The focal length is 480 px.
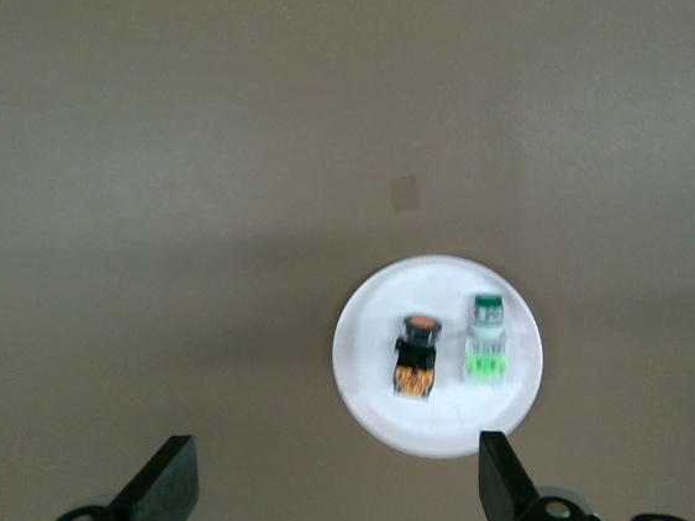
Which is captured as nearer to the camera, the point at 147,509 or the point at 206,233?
the point at 147,509

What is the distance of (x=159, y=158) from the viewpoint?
45.7 cm

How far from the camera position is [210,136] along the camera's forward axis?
17.47 inches

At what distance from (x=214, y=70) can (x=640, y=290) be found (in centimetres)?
41.8

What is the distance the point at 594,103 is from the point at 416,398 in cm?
29.7

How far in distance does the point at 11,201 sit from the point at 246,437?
0.335 meters

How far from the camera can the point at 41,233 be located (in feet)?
1.620

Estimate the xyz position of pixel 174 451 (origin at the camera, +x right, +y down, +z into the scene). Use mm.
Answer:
(-50, 55, 139)

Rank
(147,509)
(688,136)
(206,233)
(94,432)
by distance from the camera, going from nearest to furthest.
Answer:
(147,509)
(688,136)
(206,233)
(94,432)

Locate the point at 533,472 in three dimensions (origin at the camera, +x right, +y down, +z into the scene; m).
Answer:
(0.173, 0.197, 0.434)

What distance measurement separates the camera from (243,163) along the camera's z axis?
1.449 feet

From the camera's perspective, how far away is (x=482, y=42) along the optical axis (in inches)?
15.23

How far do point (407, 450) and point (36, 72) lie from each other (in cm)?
50.5

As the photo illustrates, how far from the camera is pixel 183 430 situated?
49.7 centimetres

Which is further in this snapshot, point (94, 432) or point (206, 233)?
point (94, 432)

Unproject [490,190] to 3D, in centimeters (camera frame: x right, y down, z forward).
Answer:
(12.2, -5.9, 40.3)

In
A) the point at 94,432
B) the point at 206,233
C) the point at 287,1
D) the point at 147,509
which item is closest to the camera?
the point at 147,509

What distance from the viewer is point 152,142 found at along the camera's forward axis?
17.94 inches

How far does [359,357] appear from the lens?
1.460 ft

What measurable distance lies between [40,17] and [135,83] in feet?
0.362

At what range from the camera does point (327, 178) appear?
1.406 ft

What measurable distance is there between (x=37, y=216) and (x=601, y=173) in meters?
0.532

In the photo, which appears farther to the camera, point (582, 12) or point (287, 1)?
point (287, 1)
